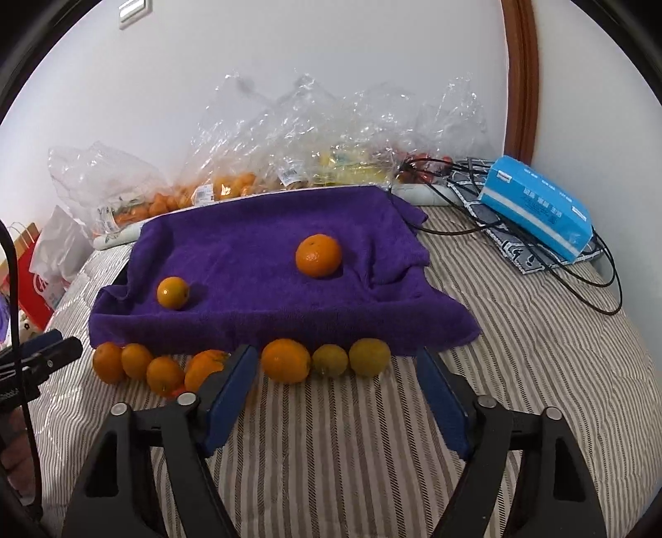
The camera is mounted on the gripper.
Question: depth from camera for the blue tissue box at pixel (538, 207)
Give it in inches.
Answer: 8.7in

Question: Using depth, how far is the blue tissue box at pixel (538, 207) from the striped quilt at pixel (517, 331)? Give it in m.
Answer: 0.160m

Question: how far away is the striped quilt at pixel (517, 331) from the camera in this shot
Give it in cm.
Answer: 17.9cm

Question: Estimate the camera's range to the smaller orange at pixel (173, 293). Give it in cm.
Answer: 20.8cm

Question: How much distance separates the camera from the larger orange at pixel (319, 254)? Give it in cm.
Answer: 22.3cm

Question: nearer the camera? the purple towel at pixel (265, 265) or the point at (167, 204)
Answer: the purple towel at pixel (265, 265)

